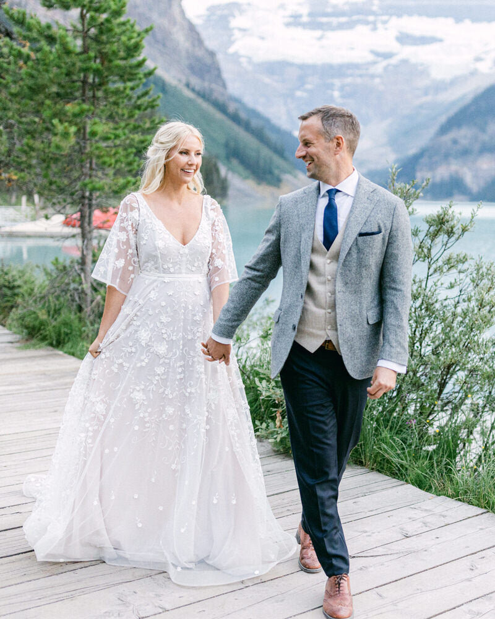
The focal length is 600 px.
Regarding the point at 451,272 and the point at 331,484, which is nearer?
the point at 331,484

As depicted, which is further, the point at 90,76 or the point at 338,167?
the point at 90,76

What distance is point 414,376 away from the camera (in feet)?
12.0

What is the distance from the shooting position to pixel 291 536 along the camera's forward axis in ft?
8.42

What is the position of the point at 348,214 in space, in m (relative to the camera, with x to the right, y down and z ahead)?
(0.34, -0.32, 2.03)

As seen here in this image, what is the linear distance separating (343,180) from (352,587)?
149 cm

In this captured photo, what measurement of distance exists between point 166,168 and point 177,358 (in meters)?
0.79

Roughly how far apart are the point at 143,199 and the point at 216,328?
2.19 ft

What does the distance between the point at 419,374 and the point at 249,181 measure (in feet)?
74.6

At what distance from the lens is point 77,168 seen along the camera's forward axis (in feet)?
24.0

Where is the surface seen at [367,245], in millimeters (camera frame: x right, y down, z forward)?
(395, -211, 1977)

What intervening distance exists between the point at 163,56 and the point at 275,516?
145ft

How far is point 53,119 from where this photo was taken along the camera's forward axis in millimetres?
6305

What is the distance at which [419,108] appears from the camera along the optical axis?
45906mm

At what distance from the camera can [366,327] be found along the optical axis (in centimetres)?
204

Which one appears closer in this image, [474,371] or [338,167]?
[338,167]

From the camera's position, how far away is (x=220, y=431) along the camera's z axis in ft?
8.02

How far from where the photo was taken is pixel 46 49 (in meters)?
6.35

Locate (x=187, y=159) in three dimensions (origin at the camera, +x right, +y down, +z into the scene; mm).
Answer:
(-249, -620, 2479)

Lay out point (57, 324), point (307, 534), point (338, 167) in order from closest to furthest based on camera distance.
point (338, 167)
point (307, 534)
point (57, 324)

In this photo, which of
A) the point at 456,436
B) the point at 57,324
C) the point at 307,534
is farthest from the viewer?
the point at 57,324

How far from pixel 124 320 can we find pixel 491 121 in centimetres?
3147

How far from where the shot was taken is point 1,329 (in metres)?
7.62
